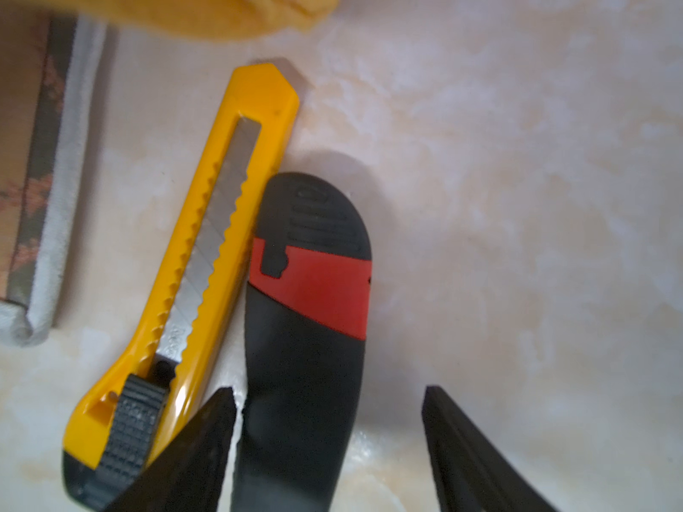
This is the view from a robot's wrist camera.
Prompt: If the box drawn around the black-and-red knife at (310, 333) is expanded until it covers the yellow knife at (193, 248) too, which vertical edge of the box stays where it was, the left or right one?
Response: right

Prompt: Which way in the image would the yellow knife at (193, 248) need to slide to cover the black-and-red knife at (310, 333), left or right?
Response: right

